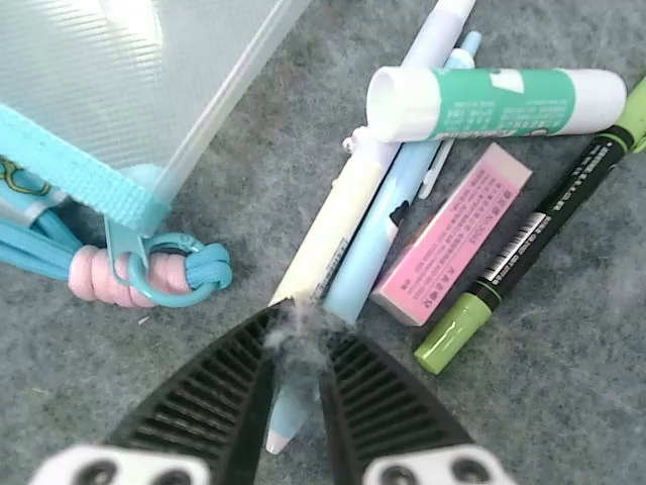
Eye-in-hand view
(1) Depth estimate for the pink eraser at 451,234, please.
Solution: 14 cm
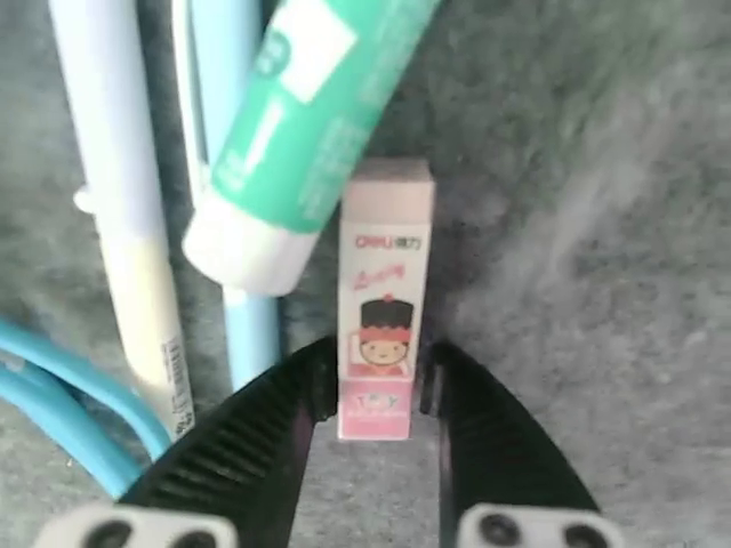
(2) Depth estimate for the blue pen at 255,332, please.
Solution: 12 cm
